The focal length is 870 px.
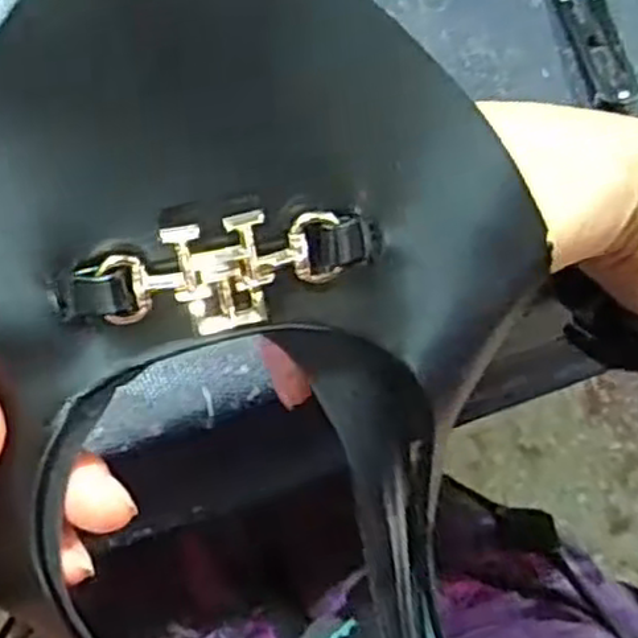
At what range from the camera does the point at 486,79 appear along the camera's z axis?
381mm

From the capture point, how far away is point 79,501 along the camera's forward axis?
0.194 meters

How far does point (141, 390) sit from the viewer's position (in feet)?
1.063

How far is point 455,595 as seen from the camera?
0.458 meters

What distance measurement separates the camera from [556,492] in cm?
106.3

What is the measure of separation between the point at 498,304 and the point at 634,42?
237 millimetres

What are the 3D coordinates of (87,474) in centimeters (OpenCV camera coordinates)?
(-5.2, 3.4, 19.5)

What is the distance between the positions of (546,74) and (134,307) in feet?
0.887

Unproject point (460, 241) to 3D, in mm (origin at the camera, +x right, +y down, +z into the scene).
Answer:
(32, -19, 205)

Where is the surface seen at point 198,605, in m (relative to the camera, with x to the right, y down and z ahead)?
(-0.069, 0.157, 0.507)

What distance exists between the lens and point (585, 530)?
1.046 meters

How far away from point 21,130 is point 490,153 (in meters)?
0.103

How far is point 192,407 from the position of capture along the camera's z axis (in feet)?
1.071

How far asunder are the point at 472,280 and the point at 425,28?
0.702 ft

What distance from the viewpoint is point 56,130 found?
16.5cm

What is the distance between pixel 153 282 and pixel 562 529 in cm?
96.1

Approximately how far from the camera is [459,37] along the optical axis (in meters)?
0.387
